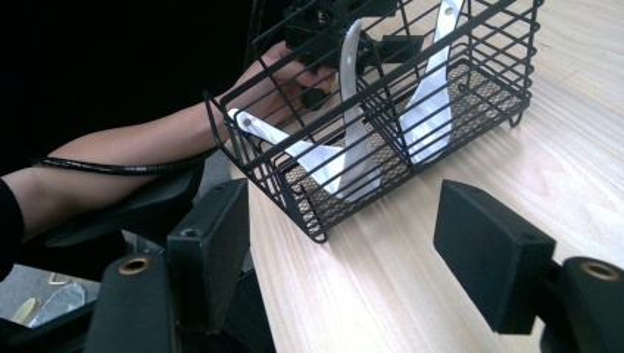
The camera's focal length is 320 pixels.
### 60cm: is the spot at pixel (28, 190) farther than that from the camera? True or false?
false

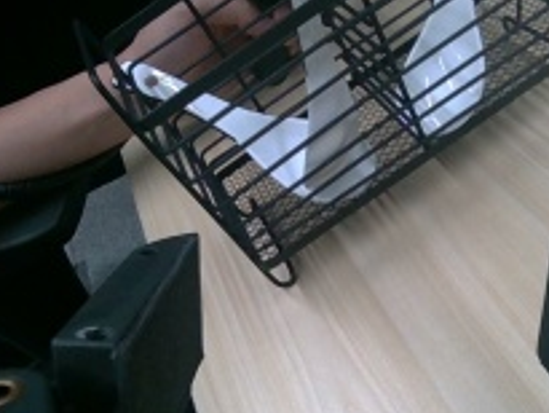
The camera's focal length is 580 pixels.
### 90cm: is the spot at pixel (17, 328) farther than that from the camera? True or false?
false

